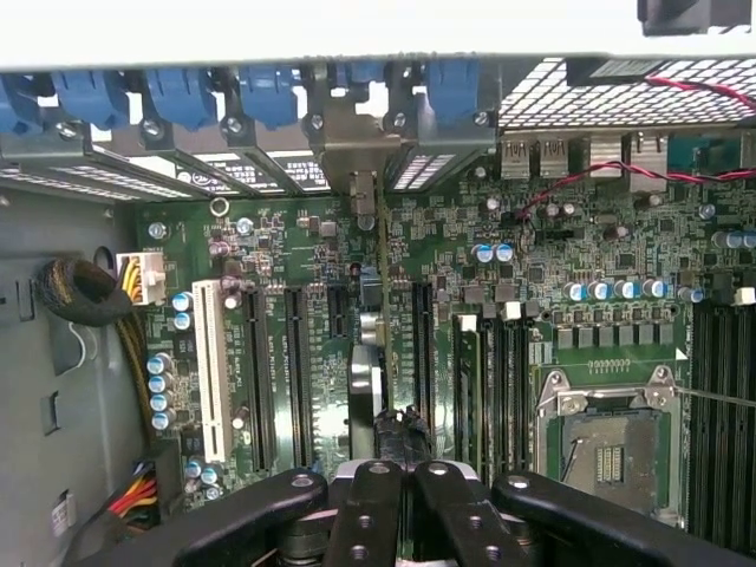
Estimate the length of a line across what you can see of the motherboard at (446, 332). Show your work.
True size ≈ 27.6 cm
Edge pixels: (148, 321), (696, 342)
Size in the image = √((696 − 148)² + (342 − 321)²) = 548 px
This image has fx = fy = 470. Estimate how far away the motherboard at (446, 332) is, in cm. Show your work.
Distance from the camera = focal length × true size / size in the image = 470 × 27.6 / 548 = 23.7 cm
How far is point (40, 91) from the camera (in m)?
0.11
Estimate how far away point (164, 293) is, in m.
0.22
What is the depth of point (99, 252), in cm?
20.4
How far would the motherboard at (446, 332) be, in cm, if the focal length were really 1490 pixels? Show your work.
Distance from the camera = focal length × true size / size in the image = 1490 × 27.6 / 548 = 75.0 cm
